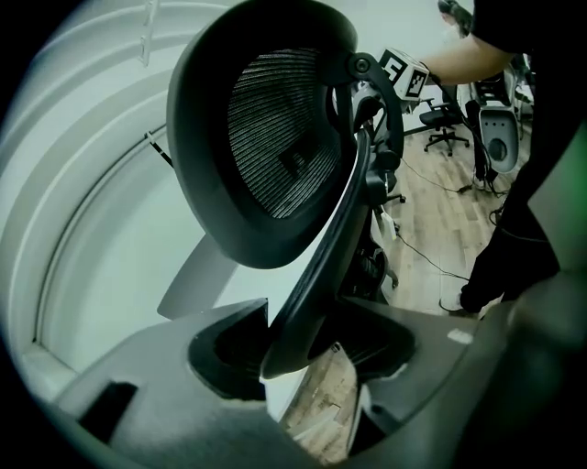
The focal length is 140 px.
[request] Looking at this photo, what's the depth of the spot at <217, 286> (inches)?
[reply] It's roughly 24.9 in from the lens.
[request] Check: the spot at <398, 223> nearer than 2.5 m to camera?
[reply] Yes
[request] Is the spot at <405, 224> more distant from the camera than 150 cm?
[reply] No
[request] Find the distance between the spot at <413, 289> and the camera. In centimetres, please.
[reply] Its depth is about 72.1 cm.
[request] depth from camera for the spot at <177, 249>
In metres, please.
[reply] Somewhere near 0.656 m.
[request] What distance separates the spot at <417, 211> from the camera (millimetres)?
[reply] Maybe 1019 mm.
